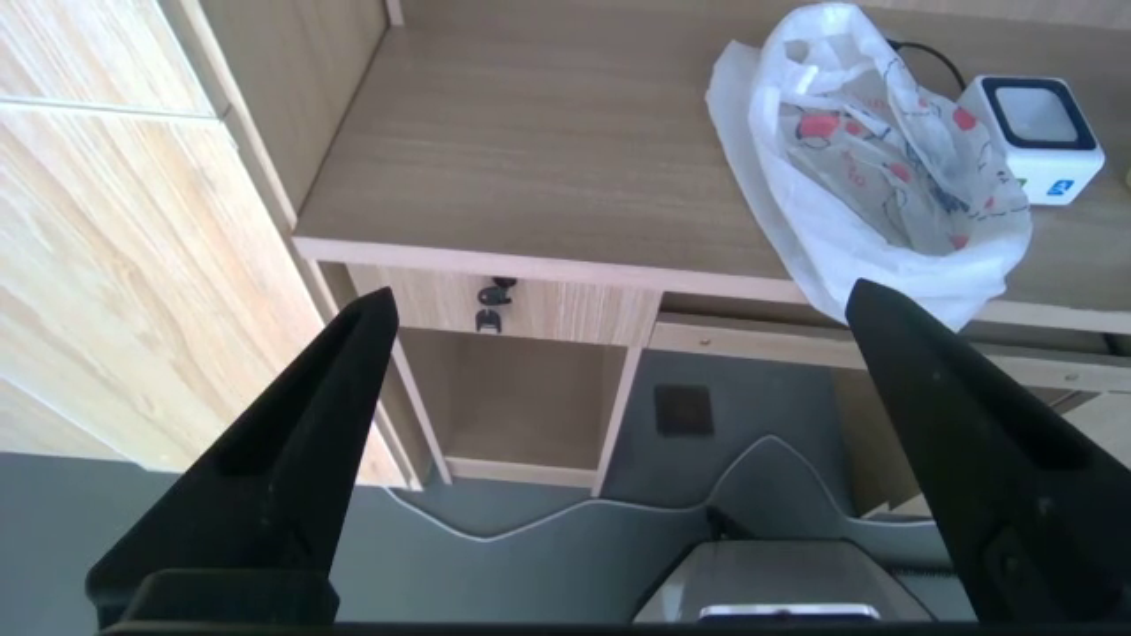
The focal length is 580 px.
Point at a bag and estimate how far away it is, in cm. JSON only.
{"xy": [884, 151], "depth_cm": 57.2}
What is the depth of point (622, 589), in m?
0.996
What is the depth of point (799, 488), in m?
1.106
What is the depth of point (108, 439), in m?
0.840
